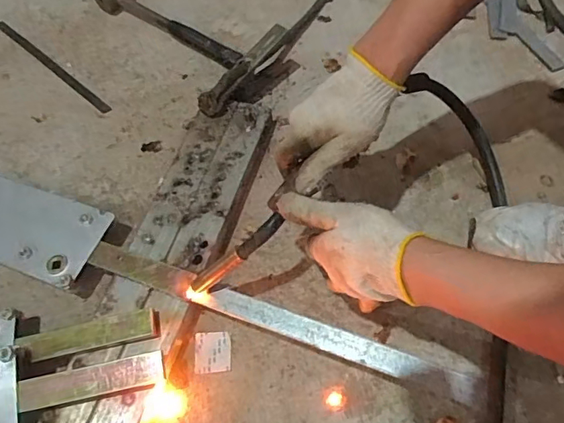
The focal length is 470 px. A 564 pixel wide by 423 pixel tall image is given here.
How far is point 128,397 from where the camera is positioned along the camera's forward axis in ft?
1.587

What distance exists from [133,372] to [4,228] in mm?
260

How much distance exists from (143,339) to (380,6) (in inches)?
26.19

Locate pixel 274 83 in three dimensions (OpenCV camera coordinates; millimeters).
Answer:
(-11, -197, 728)

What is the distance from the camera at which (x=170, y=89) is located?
0.727 m

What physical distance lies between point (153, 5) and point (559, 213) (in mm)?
703

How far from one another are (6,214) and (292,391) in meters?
0.408

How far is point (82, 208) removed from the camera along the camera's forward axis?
583 millimetres

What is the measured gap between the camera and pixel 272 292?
566 mm

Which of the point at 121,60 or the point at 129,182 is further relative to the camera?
the point at 121,60

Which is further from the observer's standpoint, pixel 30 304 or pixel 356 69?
pixel 30 304

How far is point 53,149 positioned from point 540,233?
25.15 inches

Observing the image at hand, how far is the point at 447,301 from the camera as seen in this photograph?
1.188 ft

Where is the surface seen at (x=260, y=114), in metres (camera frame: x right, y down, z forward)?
(-0.030, -0.135, 0.654)

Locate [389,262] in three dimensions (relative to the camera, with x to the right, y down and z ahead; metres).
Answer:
(0.090, 0.042, 0.392)

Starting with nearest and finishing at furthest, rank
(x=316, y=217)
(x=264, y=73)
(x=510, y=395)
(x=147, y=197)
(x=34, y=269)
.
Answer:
(x=316, y=217)
(x=510, y=395)
(x=34, y=269)
(x=147, y=197)
(x=264, y=73)

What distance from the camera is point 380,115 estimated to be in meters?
0.450

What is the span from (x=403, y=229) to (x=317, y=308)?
0.643 feet

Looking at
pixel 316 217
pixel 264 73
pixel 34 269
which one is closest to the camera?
pixel 316 217

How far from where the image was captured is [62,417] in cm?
47.4

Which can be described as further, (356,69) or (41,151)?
(41,151)

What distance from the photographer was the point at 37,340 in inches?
19.80

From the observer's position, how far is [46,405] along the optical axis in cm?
46.4
